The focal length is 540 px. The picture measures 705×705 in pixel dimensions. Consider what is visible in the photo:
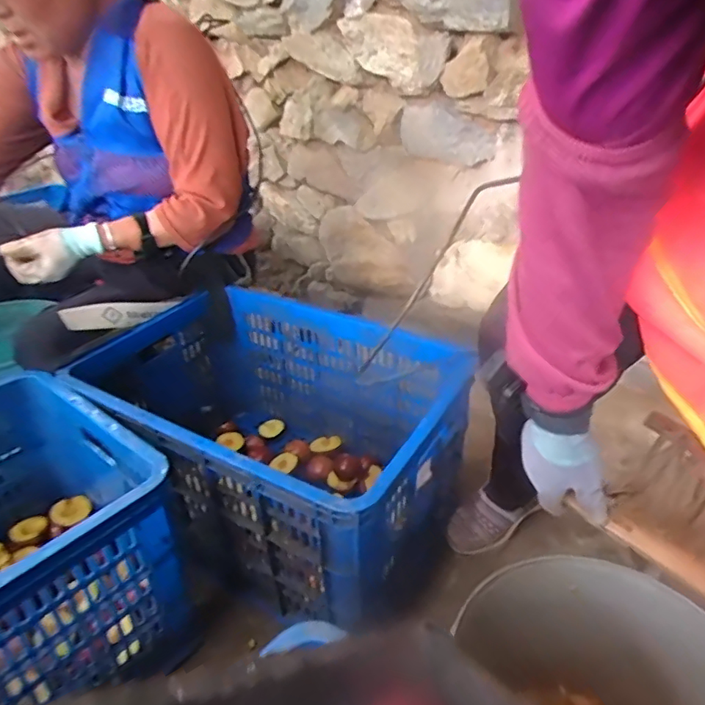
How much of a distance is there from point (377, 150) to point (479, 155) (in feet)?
0.771

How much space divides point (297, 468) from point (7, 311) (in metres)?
0.648

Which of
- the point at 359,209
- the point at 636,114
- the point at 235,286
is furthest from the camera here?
the point at 359,209

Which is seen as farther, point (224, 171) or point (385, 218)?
point (385, 218)

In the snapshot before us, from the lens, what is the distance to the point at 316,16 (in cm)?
120.1

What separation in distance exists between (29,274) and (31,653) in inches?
20.93

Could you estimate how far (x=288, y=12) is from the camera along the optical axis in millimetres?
1179

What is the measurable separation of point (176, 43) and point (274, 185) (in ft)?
2.349

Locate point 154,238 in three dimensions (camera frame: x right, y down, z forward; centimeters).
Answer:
(-33.0, -19.0, 89.9)

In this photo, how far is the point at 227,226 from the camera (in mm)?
960

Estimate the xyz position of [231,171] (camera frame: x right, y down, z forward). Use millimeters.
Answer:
(-210, -315, 938)

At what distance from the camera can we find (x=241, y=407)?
46.07 inches

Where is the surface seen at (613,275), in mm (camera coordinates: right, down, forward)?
(175, -51, 361)

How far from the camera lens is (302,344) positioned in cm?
103.2

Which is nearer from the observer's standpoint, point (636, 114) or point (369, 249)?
point (636, 114)

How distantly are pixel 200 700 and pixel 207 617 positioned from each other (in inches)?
3.97

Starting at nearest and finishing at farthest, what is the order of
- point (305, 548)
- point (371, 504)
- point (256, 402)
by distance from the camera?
point (371, 504)
point (305, 548)
point (256, 402)

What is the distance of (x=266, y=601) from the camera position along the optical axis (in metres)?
0.804

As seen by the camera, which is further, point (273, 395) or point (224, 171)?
point (273, 395)

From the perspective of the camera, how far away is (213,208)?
0.911 m

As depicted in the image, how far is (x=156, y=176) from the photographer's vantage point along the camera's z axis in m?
0.893

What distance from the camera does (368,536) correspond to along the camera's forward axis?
595 mm

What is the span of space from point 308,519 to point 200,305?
0.529 m
